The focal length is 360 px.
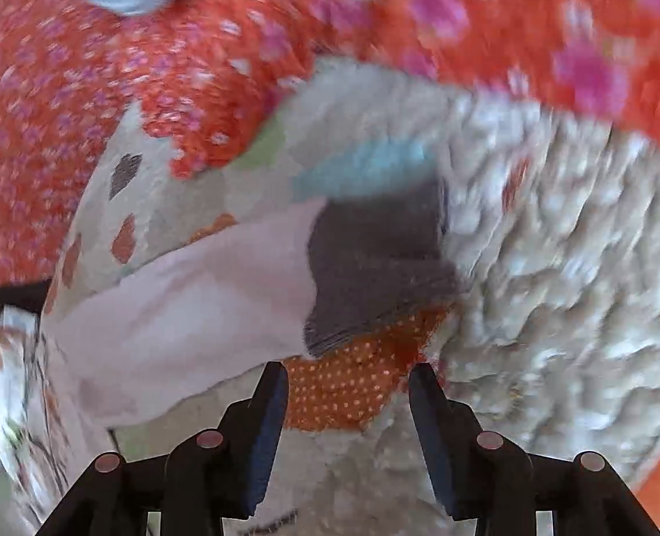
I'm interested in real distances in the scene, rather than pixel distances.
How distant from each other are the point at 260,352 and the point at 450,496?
0.565ft

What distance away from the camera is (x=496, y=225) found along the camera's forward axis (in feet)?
0.533

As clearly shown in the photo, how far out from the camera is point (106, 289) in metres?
0.368

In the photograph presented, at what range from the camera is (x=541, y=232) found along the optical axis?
0.149 metres

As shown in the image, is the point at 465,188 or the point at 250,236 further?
the point at 250,236

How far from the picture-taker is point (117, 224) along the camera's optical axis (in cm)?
40.3

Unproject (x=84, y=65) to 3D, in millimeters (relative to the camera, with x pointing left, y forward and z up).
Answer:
(394, 396, 322)

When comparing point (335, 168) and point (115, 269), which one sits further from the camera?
point (115, 269)

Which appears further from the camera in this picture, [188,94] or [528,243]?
[188,94]

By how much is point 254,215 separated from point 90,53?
0.460m

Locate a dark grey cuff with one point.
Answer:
(382, 262)

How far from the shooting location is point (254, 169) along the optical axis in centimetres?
28.0

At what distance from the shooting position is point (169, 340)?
27.5cm

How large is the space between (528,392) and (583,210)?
3.60 inches

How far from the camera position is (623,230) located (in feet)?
0.411

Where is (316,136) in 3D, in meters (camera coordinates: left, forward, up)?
(0.011, 0.252, 0.097)

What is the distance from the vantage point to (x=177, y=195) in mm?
342
